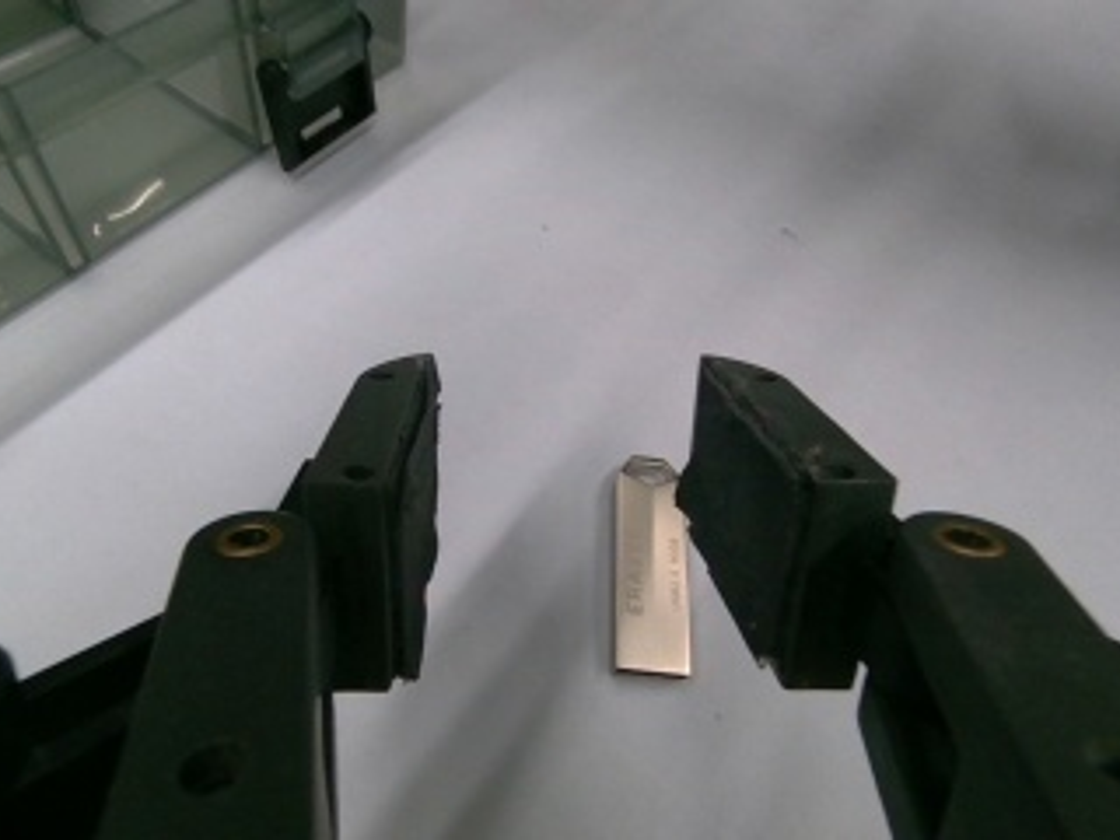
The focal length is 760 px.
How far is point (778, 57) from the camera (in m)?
0.220
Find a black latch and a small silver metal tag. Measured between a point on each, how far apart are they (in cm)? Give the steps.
Black latch: pixel (313, 82), depth ≈ 15.3 cm
Small silver metal tag: pixel (656, 631), depth ≈ 12.3 cm
Difference in the image plane ≈ 12.1 cm
Depth difference = 15.3 - 12.3 = 3.0 cm
Straight-line distance = √(difference in the image plane² + depth difference²) = √(12.1² + 3.0²) = 12.5 cm
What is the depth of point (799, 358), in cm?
16.3
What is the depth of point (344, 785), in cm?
11.0
